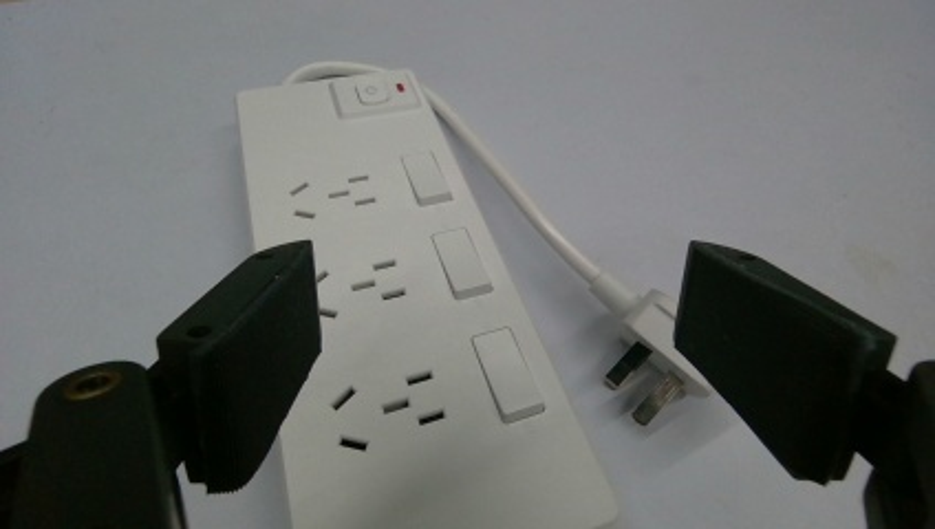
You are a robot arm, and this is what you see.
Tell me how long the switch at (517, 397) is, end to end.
1.1 inches
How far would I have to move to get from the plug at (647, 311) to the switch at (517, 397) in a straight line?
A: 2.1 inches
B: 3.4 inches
A
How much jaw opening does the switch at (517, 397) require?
0.5 inches
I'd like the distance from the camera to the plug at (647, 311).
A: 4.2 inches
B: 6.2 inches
B
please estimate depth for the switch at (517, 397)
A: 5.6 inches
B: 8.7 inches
A
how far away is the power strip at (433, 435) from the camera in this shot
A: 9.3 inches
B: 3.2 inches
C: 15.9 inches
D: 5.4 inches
D
